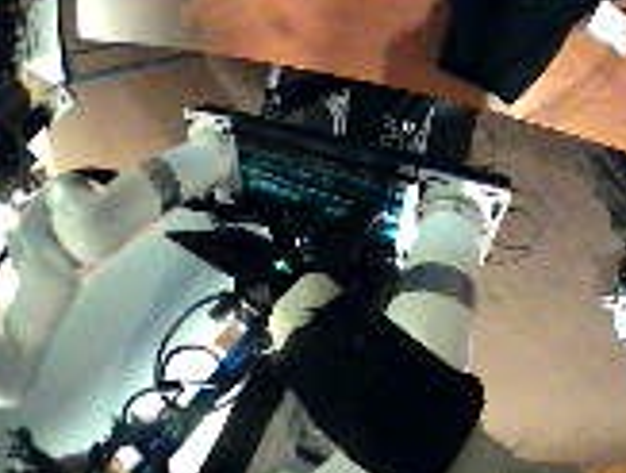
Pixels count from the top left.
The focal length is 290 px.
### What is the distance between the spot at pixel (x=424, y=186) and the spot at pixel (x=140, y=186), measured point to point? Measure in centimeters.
~42.7 cm

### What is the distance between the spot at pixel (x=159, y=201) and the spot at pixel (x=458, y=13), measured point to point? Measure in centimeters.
~48.6 cm

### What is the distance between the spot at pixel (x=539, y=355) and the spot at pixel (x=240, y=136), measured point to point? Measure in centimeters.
~197.0 cm

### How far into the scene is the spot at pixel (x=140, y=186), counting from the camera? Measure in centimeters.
~42.3 cm

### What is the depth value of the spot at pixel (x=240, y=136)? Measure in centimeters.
~50.3 cm

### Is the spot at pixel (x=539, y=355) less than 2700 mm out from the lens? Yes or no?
yes

